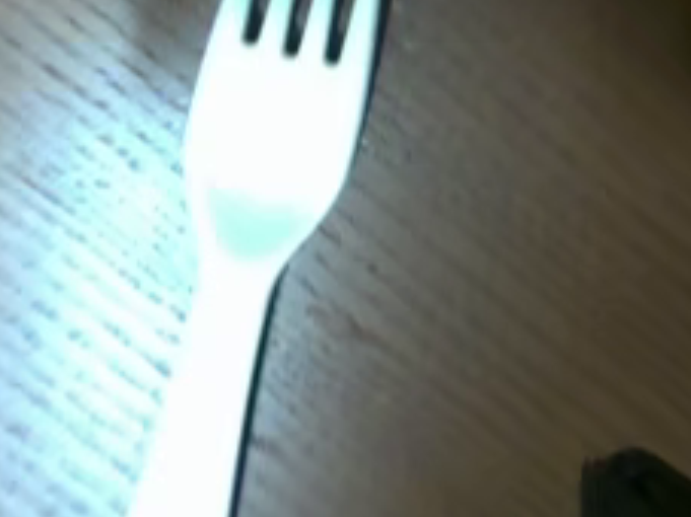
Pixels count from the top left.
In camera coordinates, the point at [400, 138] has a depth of fifteen centimetres.
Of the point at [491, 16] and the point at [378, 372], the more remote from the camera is the point at [378, 372].
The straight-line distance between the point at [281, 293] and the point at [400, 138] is three centimetres.
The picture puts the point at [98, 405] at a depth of eighteen centimetres.
